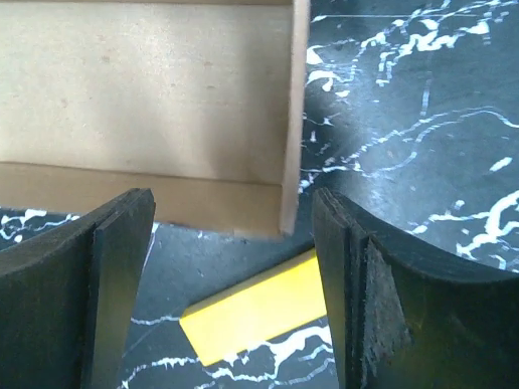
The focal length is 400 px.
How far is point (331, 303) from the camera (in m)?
0.12
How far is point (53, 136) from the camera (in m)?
0.22
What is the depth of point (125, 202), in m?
0.13
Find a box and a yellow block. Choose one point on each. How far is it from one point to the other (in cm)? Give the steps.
Box: at (117, 49), depth ≈ 20.7 cm
Yellow block: at (281, 299), depth ≈ 20.2 cm
Difference in the image plane ≈ 15.5 cm
Depth difference = 20.7 - 20.2 = 0.5 cm
Straight-line distance = √(difference in the image plane² + depth difference²) = √(15.5² + 0.5²) = 15.5 cm
